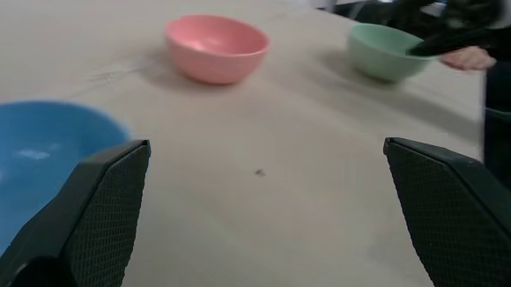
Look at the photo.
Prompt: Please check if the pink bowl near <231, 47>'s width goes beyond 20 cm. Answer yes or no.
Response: No

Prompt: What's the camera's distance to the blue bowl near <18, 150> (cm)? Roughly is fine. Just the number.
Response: 27

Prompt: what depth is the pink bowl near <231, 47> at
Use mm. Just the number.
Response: 486

